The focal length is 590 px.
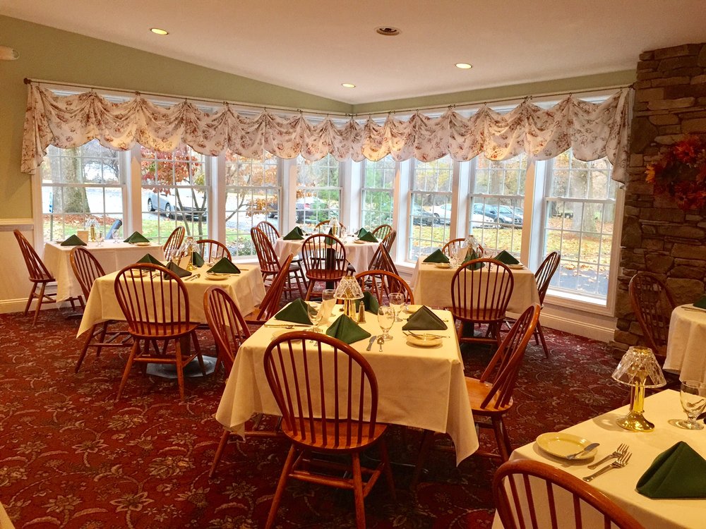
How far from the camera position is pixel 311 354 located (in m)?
2.49

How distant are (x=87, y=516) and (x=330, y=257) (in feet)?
12.7

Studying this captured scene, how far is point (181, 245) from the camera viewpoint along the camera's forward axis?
454 centimetres

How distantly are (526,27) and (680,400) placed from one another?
3.29 meters

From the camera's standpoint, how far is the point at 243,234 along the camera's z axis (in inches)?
298

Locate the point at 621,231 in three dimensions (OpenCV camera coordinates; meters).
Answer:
(2.38, -0.29, 5.21)

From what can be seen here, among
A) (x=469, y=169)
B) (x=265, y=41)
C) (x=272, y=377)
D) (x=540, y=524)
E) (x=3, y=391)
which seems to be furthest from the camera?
(x=469, y=169)

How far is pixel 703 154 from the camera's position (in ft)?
14.2

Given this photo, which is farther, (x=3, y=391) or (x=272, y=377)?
(x=3, y=391)

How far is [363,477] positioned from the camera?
287 cm

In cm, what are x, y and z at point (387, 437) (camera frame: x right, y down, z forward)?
(19, 97, 331)

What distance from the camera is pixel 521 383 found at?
4.30 meters

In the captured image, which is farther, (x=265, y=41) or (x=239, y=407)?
(x=265, y=41)

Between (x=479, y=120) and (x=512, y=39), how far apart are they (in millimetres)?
1681

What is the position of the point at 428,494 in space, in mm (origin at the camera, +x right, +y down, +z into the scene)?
(355, 1079, 2756)

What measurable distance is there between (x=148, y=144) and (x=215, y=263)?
8.24ft

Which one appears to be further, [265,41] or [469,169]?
[469,169]

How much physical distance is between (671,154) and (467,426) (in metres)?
3.24

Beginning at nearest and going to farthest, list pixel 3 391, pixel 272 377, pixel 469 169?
pixel 272 377, pixel 3 391, pixel 469 169

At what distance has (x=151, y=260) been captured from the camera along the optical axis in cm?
424

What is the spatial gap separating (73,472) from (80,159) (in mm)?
4420

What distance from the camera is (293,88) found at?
7469 mm

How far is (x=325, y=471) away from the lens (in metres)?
2.92
